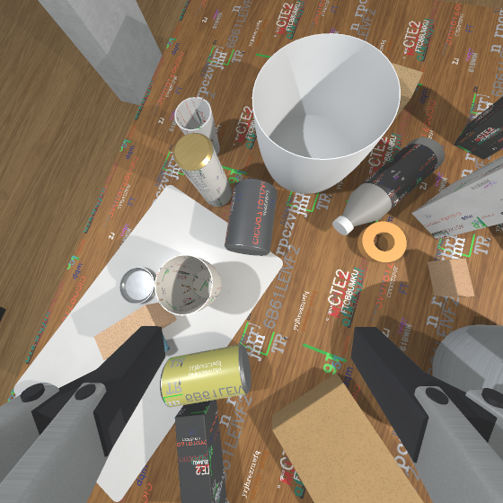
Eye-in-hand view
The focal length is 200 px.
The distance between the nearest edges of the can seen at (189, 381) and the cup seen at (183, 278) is 6.8 centimetres.
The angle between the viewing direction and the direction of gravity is 10 deg.
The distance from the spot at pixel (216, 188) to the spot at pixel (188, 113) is 14.6 centimetres.
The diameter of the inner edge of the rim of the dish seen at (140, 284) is 6.4 centimetres.
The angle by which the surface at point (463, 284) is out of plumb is 90 deg.
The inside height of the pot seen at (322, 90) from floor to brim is 12.1 centimetres.
